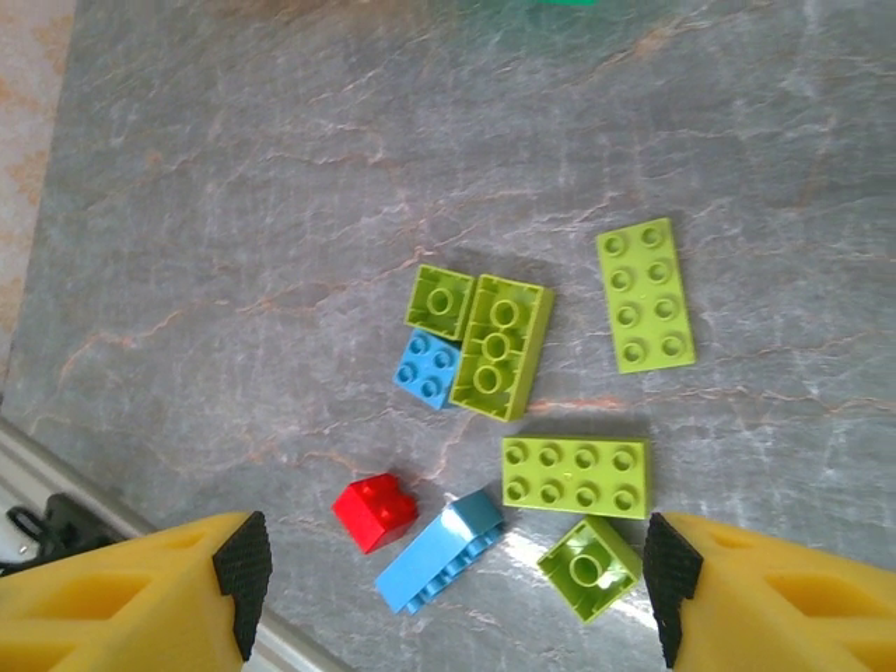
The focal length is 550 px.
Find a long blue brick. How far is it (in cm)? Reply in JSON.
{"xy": [440, 549], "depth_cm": 25.4}
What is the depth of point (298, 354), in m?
0.35
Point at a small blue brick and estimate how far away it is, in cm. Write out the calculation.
Position in the image: (427, 368)
Edge pixels: (418, 399), (442, 341)
Apparent span = √((442 − 418)² + (399 − 341)²) = 63 px
Real span ≈ 3.1 cm
Distance from the camera = focal length × real span / apparent span = 550 × 3.1 / 63 = 27.1 cm
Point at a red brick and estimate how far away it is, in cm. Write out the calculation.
Position in the image: (375, 507)
Edge pixels: (347, 530), (404, 489)
Apparent span = √((404 − 347)² + (530 − 489)²) = 70 px
Real span ≈ 3.7 cm
Distance from the camera = focal length × real span / apparent span = 550 × 3.7 / 70 = 29.1 cm
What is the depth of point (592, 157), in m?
0.26
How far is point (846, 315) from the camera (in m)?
0.21
